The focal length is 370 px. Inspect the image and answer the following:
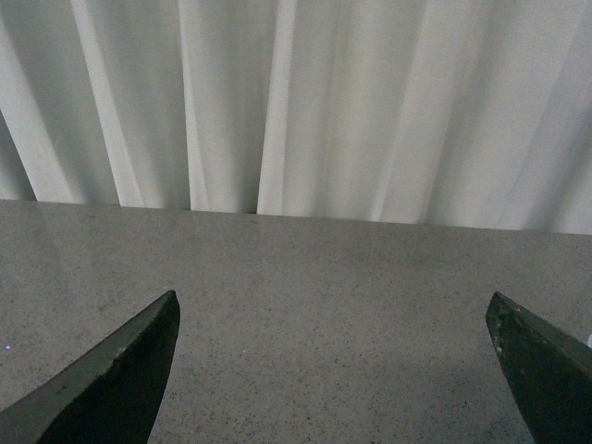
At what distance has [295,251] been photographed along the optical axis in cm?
57.9

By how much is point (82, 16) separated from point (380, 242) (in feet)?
1.75

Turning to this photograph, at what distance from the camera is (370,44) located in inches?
20.44

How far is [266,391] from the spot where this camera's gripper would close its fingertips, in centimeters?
30.3

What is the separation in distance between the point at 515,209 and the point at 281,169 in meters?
0.41

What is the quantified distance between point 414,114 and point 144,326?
0.55 metres

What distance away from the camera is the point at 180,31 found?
1.608ft

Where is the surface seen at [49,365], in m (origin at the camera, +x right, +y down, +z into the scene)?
(-0.261, 0.147, 0.387)

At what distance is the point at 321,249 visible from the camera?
0.58 metres

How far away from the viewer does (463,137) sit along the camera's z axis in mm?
580

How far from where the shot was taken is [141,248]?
0.58 m

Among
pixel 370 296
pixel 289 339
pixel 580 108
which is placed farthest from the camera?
pixel 580 108

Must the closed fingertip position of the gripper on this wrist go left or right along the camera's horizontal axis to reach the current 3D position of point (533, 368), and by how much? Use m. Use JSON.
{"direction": "right", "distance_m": 0.044}

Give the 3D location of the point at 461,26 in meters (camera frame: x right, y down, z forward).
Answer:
(0.216, -0.263, 0.478)

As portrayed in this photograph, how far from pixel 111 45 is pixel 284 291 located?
41.8cm

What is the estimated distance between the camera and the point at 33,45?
539mm

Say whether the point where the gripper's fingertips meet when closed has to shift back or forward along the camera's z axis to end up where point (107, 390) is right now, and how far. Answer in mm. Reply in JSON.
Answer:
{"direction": "back", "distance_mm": 34}

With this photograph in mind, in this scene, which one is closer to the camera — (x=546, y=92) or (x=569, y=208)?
(x=546, y=92)

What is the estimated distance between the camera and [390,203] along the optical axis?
640 mm

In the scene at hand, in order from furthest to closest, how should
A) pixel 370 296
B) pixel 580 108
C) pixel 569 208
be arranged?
pixel 569 208
pixel 580 108
pixel 370 296

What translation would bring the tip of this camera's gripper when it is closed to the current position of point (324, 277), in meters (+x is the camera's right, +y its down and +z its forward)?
(0.031, 0.050, 0.421)

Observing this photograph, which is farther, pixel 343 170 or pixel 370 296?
pixel 343 170

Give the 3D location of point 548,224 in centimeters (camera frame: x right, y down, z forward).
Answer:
(45.6, -0.6, 65.9)

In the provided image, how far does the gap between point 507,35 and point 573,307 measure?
1.217 feet

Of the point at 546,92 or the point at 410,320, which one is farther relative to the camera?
the point at 546,92

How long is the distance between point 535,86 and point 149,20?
55.2 centimetres

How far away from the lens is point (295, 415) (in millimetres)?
345
